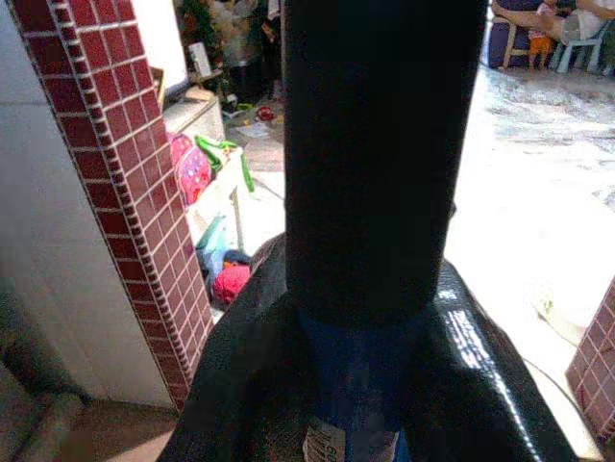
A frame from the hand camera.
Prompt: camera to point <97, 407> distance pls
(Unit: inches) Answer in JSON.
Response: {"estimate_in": 36.6}

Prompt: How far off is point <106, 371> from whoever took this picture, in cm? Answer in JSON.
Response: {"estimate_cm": 88.3}

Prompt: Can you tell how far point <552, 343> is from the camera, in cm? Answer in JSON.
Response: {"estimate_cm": 100.0}

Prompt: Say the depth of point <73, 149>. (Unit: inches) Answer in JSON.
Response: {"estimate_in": 21.8}

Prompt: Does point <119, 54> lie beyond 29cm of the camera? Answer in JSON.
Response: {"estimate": true}

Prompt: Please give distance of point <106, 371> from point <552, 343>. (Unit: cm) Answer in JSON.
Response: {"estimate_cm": 109.3}

